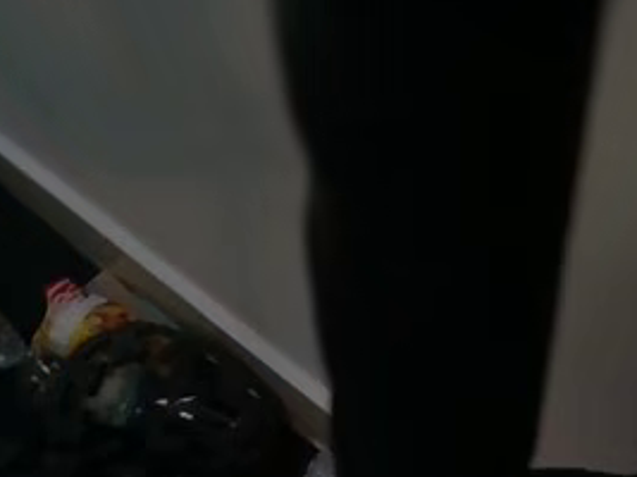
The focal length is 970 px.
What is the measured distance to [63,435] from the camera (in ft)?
1.447

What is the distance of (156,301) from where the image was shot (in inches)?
19.07

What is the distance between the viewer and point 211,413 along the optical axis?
0.441m

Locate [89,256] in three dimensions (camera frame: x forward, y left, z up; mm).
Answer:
(527, 119, -11)

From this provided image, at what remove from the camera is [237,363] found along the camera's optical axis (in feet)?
1.486

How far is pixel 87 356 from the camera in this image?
455 mm

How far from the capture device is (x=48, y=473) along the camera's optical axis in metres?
0.433

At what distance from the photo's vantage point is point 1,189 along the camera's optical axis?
22.56 inches

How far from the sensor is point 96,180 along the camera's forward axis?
18.37 inches

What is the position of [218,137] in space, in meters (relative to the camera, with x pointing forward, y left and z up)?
(0.345, 0.034, 0.034)

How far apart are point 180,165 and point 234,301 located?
7.6 cm

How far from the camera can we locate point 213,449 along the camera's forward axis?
17.06 inches

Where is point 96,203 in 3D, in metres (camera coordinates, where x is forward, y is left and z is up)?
(0.491, 0.106, 0.016)
